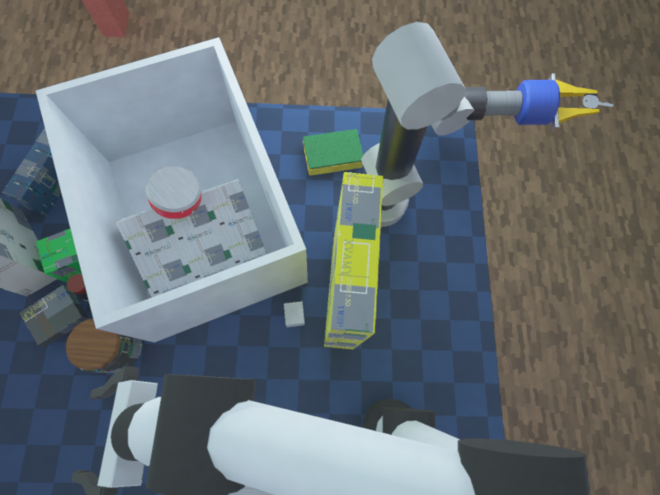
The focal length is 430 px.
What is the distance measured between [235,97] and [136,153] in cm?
32.6

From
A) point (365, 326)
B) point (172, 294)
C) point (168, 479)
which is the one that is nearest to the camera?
point (168, 479)

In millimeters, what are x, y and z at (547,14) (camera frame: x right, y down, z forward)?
(1144, -1227, 2242)

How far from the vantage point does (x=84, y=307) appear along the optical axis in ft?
2.595

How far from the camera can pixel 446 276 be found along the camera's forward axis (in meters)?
0.836

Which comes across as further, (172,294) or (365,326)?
(172,294)

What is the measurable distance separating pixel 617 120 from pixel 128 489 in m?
2.418

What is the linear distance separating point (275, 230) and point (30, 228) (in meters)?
0.471

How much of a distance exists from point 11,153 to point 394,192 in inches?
31.03

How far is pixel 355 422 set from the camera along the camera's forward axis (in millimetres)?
751

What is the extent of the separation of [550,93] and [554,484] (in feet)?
2.383

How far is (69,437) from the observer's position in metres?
0.725

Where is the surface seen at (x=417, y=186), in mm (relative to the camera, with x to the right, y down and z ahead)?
(150, -105, 728)

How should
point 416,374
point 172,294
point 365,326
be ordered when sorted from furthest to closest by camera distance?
point 416,374 → point 172,294 → point 365,326

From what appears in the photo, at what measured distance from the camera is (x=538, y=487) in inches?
9.15

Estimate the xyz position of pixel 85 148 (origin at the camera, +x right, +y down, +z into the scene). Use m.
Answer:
(-0.438, -0.178, 0.762)

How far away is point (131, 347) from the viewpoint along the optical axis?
725 mm

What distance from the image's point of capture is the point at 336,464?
27.8 cm

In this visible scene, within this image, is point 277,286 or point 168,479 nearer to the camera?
point 168,479

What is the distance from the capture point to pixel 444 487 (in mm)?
256

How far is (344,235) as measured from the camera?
1.797 feet

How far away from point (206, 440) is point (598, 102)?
870 mm
